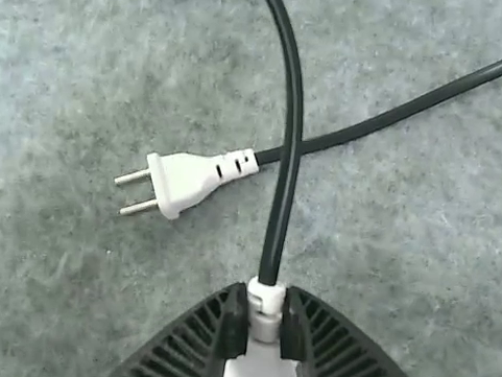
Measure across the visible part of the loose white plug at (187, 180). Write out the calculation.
Physical span ≈ 2.3 cm
Edges: (186, 152), (188, 207)
Span in pixels = √((188 − 186)² + (207 − 152)²) = 55 px
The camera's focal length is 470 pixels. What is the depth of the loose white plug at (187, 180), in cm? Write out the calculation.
Depth = focal length × physical span ÷ span in pixels = 470 × 2.3 ÷ 55 = 19.7 cm
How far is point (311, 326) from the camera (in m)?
0.113
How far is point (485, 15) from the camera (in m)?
0.217
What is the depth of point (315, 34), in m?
0.224
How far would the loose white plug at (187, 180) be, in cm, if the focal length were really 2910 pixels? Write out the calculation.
Depth = focal length × physical span ÷ span in pixels = 2910 × 2.3 ÷ 55 = 121.7 cm
